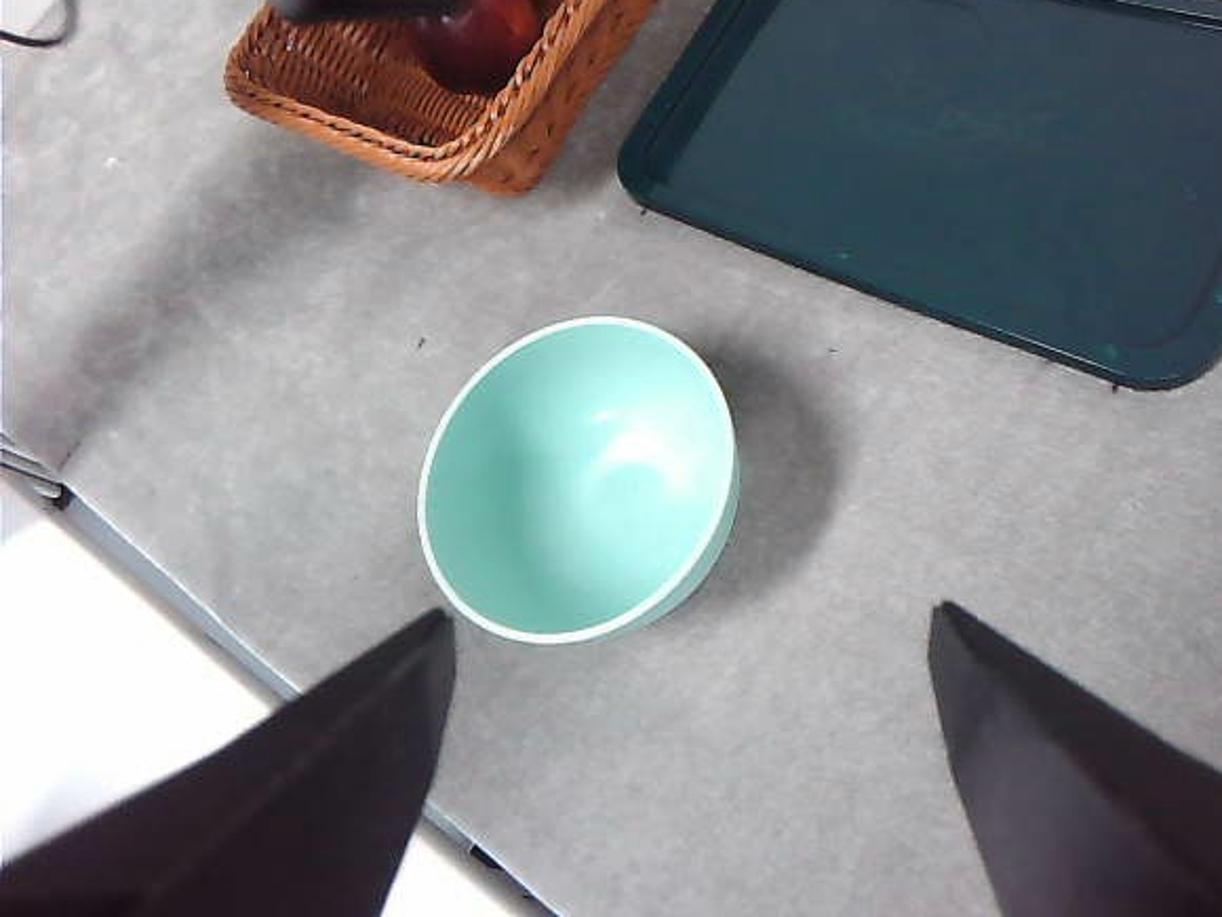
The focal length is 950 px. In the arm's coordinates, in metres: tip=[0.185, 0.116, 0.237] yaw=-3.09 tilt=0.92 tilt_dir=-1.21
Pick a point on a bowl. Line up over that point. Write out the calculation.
Bowl: pixel (580, 481)
Going straight down, the gripper lands at: (937, 806)
Offset right in the image ≈ -0.124 m
Offset up in the image ≈ 0.121 m
Image right, in the arm's axes = (cos(yaw), sin(yaw)) = (cos(-3.09), sin(-3.09)) = (-0.999, -0.052)
Image up, in the arm's axes = (-sin(yaw), cos(yaw)) = (0.052, -0.999)
Move = offset right × image right + offset up × image up = -0.124 × (-0.999, -0.052) + 0.121 × (0.052, -0.999) = (0.130, -0.114) m
New position = tip + move = (0.185, 0.116) + (0.130, -0.114) = (0.315, 0.002) m
Length of the move = √(0.130² + (-0.114)²) = 0.173 m
Lined up before moving (within 0.02 m)? 0.173 ≥ 0.02, so no
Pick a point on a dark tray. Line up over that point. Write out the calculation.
Dark tray: pixel (991, 140)
Going straight down, the gripper lands at: (937, 806)
Offset right in the image ≈ 0.052 m
Offset up in the image ≈ 0.247 m
Image right, in the arm's axes = (cos(yaw), sin(yaw)) = (cos(-3.09), sin(-3.09)) = (-0.999, -0.052)
Image up, in the arm's axes = (-sin(yaw), cos(yaw)) = (0.052, -0.999)
Move = offset right × image right + offset up × image up = 0.052 × (-0.999, -0.052) + 0.247 × (0.052, -0.999) = (-0.039, -0.249) m
New position = tip + move = (0.185, 0.116) + (-0.039, -0.249) = (0.146, -0.133) m
Length of the move = √((-0.039)² + (-0.249)²) = 0.252 m
Lined up before moving (within 0.02 m)? 0.252 ≥ 0.02, so no
